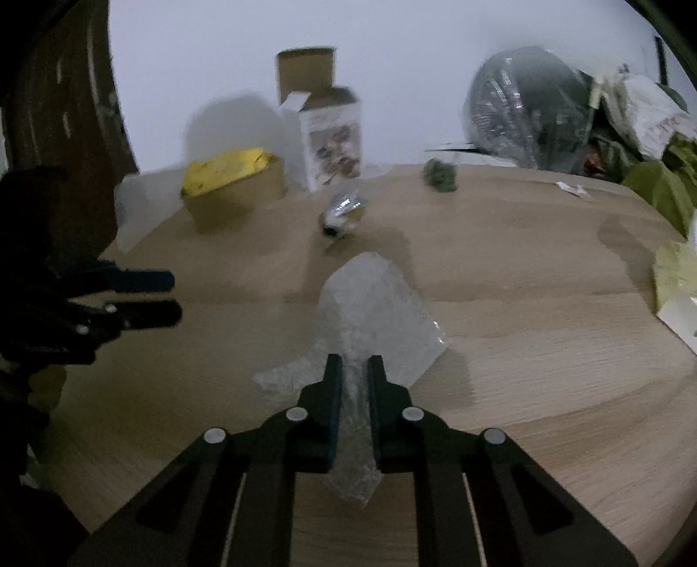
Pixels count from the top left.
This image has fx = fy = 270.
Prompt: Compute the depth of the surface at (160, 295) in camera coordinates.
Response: 0.248 m

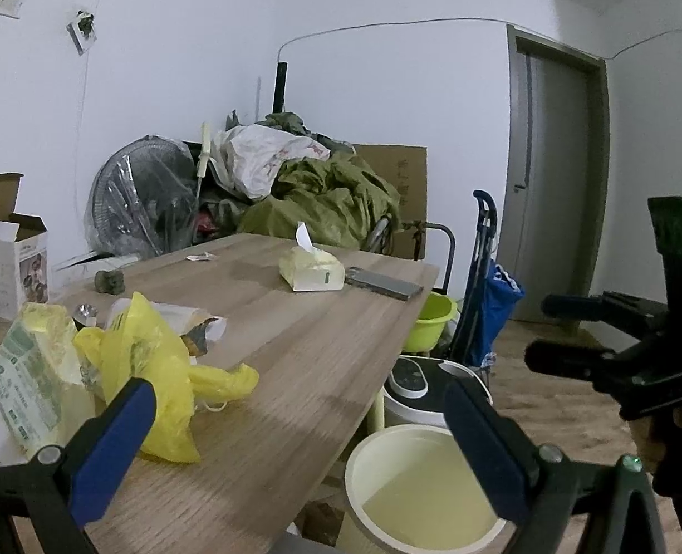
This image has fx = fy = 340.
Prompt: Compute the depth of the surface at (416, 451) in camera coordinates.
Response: 0.470 m

